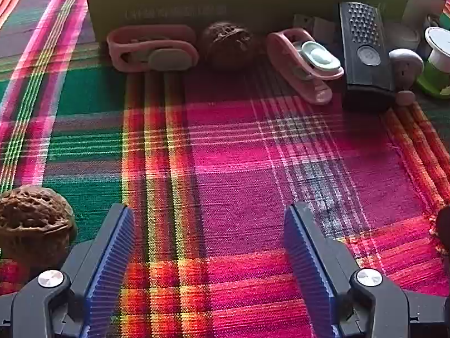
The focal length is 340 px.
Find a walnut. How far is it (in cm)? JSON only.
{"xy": [228, 43], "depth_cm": 16.7}
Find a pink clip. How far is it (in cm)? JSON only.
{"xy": [152, 49], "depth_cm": 17.4}
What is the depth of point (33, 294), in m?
0.067
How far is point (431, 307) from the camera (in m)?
0.062
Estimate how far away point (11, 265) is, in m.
0.109
